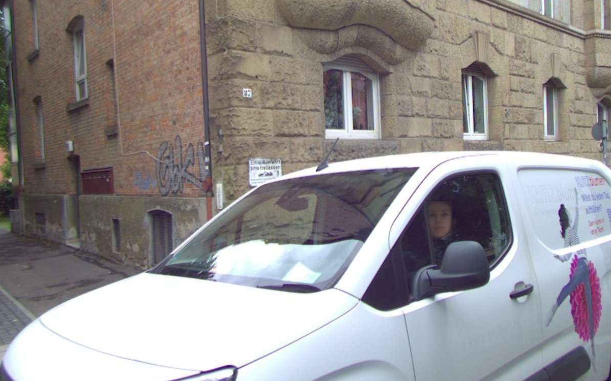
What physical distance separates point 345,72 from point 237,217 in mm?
5969

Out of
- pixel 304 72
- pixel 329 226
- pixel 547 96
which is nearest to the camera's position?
pixel 329 226

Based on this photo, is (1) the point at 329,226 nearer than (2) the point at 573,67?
Yes

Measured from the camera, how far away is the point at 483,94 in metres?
12.2

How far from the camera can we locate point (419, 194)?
7.60 ft

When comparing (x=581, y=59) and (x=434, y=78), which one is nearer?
(x=434, y=78)

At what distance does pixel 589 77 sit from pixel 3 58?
19434 millimetres

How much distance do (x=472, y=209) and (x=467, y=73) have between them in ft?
32.3

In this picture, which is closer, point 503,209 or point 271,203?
point 503,209

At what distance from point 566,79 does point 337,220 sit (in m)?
13.1

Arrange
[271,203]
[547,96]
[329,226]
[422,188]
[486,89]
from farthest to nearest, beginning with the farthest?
[547,96] > [486,89] > [329,226] > [271,203] > [422,188]

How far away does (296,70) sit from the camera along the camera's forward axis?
25.2 ft

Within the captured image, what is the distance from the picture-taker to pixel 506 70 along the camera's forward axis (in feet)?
39.7

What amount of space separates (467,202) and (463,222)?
14 cm

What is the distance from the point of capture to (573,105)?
1470cm

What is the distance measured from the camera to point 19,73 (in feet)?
51.9

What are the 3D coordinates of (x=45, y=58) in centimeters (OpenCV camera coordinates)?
(-712, -348, 1367)

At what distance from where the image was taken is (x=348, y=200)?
4015 millimetres

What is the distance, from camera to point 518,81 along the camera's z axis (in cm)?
1245

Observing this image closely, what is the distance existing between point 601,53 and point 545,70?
3.20 m

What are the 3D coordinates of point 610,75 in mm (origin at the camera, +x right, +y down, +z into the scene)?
(9470, -3433, 15747)

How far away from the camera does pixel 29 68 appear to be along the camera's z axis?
1492 cm

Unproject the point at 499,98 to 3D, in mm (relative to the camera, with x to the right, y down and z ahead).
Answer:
(4587, -2095, 11965)
